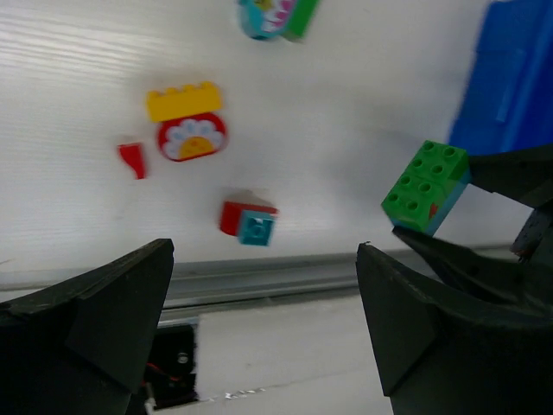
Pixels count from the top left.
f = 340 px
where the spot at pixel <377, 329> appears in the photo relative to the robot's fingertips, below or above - below
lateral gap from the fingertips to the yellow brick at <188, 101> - left 7 cm
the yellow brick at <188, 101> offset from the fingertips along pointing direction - 17 cm
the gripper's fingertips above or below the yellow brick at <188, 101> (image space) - below
